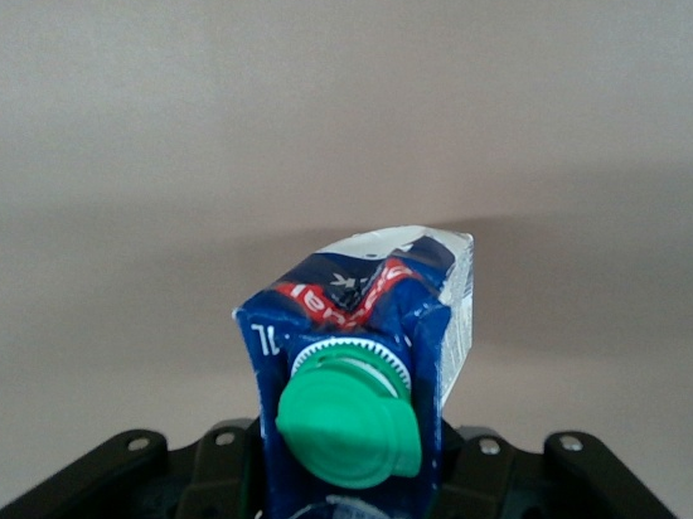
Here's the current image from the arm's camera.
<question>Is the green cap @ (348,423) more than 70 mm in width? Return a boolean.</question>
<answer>False</answer>
